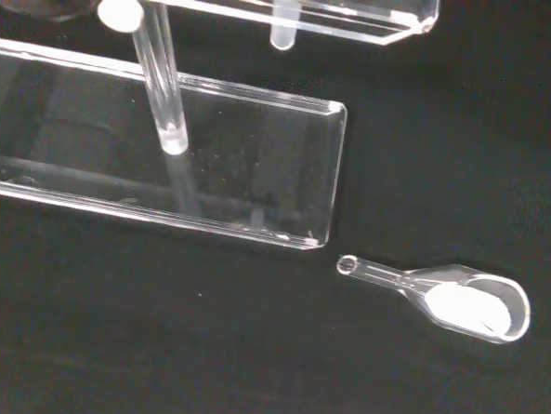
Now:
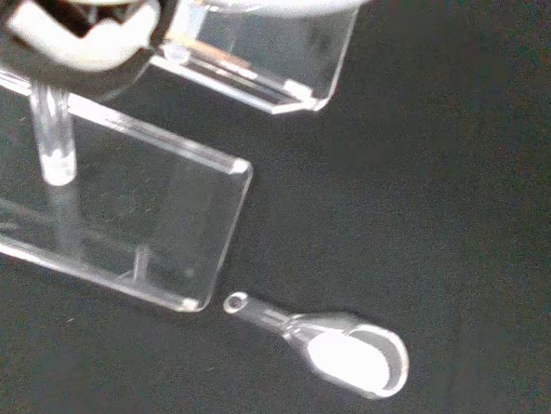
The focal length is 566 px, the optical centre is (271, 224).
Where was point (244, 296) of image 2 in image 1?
[355, 258]
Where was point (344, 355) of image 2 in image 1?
[460, 306]
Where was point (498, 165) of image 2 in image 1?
out of view
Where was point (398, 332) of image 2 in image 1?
[515, 278]
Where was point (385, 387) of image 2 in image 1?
[507, 332]
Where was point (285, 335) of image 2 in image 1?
[401, 289]
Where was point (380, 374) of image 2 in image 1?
[501, 320]
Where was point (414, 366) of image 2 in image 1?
[537, 310]
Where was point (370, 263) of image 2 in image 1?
[479, 211]
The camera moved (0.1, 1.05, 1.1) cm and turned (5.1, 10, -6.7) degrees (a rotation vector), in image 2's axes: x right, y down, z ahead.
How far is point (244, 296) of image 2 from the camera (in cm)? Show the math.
In image 1: (355, 258)
Lens distortion: small
Without the rotation = (355, 258) rotated by (-5.1, -10, 6.7) degrees = (249, 312)
Parallax in y = 312 − 296 = 16 px
Pixels from centre = 312 − 224 = 88 px
Depth = (focal length × move down − pixels from centre × move ahead) ÷ parallax = (566 × 1.05 − 88 × 1.1) ÷ 16 = (594.3 − 96.8) ÷ 16 = 497.5 ÷ 16 = 31.1 cm
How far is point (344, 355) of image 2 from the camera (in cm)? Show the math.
In image 1: (460, 306)
Lens distortion: small
Without the rotation = (460, 306) rotated by (-5.1, -10, 6.7) degrees = (344, 369)
Parallax in y = 369 − 355 = 14 px
Pixels from centre = 369 − 224 = 145 px
Depth = (focal length × move down − pixels from centre × move ahead) ÷ parallax = (566 × 1.05 − 145 × 1.1) ÷ 14 = (594.3 − 159.5) ÷ 14 = 434.8 ÷ 14 = 31.1 cm
